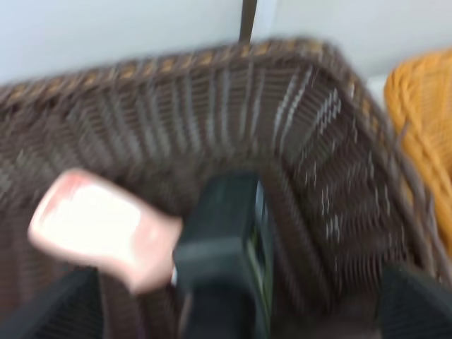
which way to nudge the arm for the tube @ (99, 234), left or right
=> left
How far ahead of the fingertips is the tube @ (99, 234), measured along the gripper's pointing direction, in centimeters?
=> 14.9
